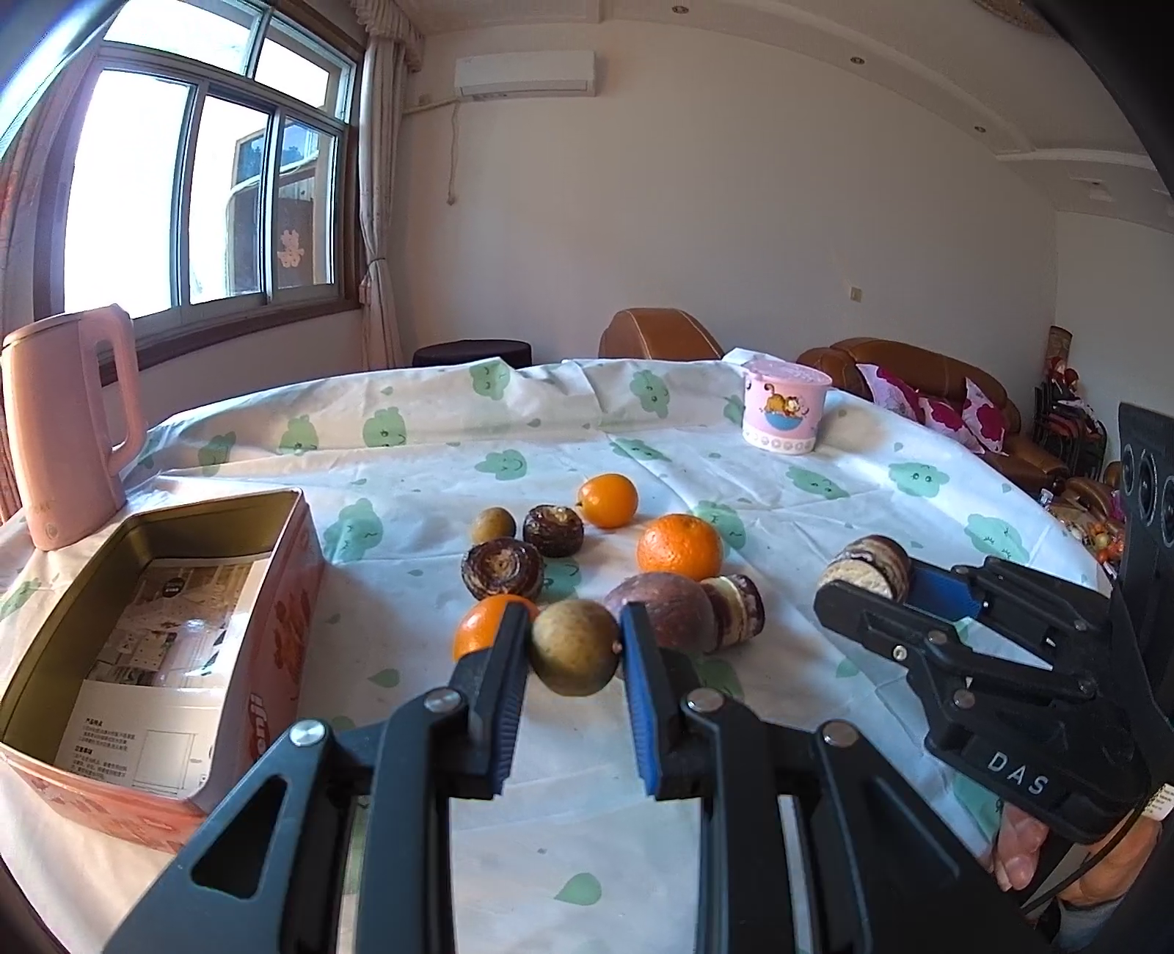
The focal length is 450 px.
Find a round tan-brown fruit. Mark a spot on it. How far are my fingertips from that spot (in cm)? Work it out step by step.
Where the fingertips would meet: pixel (573, 619), depth ≈ 13.1 cm
Round tan-brown fruit: pixel (577, 634), depth ≈ 10.2 cm
Forward = object depth − fingertip depth = 10.2 − 13.1 = -2.9 cm
Right of the fingertips ≈ 0.1 cm
Down from the fingertips ≈ -0.4 cm
Distance = √(forward² + right² + down²) = √((-2.9)² + 0.1² + (-0.4)²) = 2.9 cm
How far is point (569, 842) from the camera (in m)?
0.113
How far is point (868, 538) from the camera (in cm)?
14.0
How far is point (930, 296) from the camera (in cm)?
216.6
